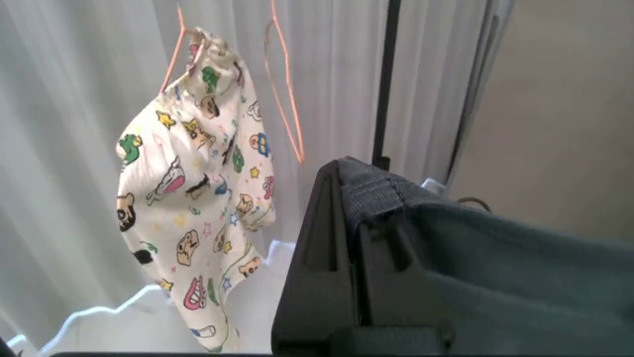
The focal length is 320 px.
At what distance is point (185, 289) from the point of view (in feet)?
1.453

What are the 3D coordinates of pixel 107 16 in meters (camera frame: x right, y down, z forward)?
(-0.534, -0.422, 0.822)

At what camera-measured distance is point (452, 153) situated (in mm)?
1818

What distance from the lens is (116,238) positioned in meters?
1.107

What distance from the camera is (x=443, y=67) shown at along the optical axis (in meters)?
1.514

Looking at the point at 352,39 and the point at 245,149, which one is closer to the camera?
the point at 245,149

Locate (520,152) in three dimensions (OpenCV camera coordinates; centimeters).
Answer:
(89.1, -12.3, 139.8)

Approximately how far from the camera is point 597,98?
45.34 inches

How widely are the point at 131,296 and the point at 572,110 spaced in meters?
1.809

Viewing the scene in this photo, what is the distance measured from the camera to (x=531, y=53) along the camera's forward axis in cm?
128.6

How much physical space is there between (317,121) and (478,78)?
2.736 ft

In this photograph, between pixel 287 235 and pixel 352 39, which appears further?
pixel 287 235

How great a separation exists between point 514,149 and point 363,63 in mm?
772

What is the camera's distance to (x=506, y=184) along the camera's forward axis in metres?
1.471

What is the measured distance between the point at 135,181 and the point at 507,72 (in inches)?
60.08

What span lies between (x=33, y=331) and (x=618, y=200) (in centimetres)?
205.1

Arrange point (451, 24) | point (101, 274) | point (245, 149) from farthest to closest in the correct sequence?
point (451, 24)
point (101, 274)
point (245, 149)

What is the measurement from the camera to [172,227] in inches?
16.30

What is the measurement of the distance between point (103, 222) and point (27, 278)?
0.261 meters

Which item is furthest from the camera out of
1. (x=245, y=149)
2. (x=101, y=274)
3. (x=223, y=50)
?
(x=101, y=274)

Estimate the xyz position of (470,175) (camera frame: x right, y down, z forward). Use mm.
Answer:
(772, -28, 1613)

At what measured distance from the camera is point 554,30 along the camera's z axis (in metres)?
1.207
